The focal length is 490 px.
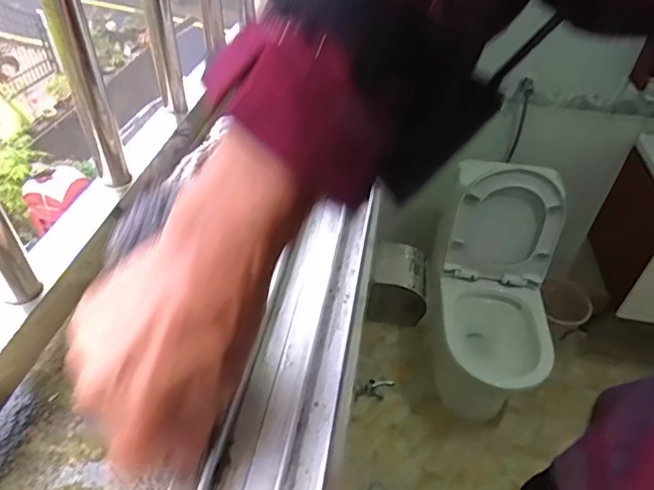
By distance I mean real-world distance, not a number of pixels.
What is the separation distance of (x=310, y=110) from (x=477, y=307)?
1.788 meters

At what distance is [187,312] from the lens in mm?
192

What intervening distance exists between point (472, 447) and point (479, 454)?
3.3cm

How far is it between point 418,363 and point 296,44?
212.4 cm

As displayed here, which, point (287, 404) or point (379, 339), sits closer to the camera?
point (287, 404)

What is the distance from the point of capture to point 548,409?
6.274ft

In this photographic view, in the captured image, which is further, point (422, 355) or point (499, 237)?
point (422, 355)

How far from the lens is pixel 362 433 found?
1.717 meters

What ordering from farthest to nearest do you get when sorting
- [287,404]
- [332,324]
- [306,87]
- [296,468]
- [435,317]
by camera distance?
[435,317], [332,324], [287,404], [296,468], [306,87]

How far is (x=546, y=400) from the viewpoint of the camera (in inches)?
75.57

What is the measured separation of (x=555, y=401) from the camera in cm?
190.8

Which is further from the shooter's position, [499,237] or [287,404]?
[499,237]

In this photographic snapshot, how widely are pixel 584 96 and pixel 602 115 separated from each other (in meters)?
0.187

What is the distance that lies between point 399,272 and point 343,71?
85.5 cm

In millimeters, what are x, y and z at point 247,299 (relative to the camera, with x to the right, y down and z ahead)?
(-32, 22, 196)

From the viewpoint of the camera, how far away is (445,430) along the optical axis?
5.775ft

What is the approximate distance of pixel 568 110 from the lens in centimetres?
179.3

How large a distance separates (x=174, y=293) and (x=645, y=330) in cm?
227.3

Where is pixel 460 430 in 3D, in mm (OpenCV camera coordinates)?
(483, 672, 1775)

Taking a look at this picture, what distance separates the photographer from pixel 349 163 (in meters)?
0.193

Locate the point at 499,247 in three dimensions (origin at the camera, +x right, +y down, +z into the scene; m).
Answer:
(0.654, 0.011, 1.851)

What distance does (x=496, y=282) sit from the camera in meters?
1.800

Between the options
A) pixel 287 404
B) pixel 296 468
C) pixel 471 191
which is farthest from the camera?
pixel 471 191
